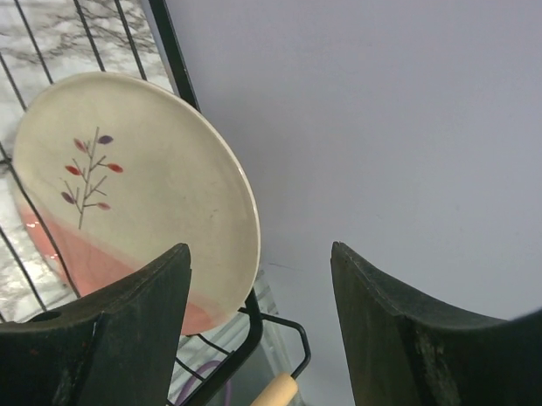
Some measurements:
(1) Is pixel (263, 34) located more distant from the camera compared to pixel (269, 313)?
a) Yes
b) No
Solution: b
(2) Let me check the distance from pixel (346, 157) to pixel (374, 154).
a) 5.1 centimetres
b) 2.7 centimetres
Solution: b
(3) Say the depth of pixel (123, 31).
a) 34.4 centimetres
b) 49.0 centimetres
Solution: a
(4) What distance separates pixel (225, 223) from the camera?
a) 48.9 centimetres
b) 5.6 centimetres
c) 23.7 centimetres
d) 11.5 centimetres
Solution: c
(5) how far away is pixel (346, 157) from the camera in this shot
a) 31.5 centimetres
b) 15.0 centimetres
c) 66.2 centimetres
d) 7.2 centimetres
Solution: a
